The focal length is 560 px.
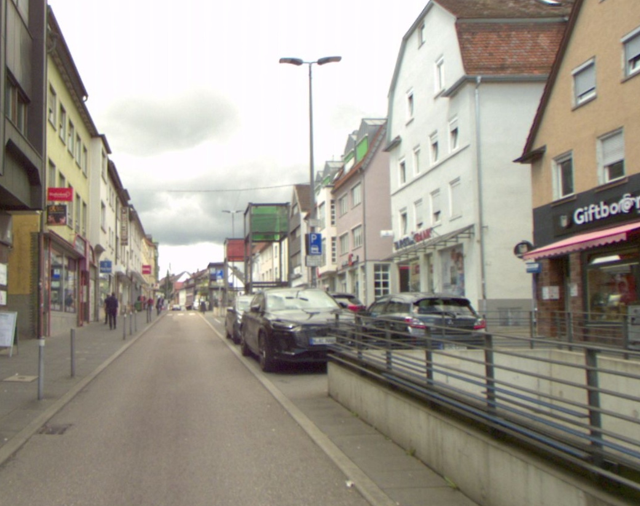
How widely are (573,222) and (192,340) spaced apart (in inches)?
501

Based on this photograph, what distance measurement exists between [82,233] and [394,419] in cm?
2204

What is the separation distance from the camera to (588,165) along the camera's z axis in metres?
19.8

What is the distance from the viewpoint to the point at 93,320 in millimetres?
27657

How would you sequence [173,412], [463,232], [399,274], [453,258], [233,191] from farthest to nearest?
[233,191] > [399,274] > [453,258] > [463,232] > [173,412]

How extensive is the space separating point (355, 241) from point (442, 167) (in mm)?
14392

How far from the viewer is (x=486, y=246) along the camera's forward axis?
84.8 feet

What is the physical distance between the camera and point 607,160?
19.2m

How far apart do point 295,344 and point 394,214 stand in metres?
25.6

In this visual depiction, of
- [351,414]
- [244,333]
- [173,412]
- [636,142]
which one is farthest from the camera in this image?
[636,142]

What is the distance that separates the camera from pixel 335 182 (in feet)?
162

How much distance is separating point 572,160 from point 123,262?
101ft

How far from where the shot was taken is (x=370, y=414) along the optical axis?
6.34 metres

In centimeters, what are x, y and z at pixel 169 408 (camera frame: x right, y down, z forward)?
(-223, 229, 783)

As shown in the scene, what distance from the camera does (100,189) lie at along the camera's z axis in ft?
89.1

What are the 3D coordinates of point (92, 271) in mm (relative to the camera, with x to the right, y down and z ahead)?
(-11365, 849, 26064)

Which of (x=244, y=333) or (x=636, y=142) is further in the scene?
(x=636, y=142)

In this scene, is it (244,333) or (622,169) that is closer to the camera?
(244,333)

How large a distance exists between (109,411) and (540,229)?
17856 mm

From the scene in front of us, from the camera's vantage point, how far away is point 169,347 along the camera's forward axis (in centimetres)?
1699

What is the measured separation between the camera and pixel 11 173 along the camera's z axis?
11.5 m

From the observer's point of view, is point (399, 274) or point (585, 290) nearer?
point (585, 290)

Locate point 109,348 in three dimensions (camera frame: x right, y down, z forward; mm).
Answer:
(-6612, 2956, 16370)
